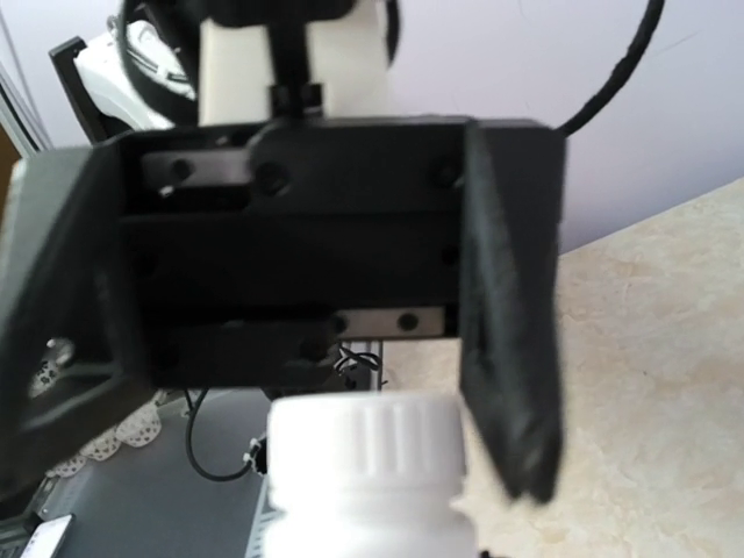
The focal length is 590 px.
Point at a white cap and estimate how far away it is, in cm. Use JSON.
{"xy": [340, 442], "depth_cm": 7.6}
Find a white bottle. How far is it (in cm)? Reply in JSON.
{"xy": [367, 465], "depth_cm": 7.4}
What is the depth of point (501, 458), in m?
0.088
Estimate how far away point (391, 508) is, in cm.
7.3
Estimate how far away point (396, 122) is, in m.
0.131
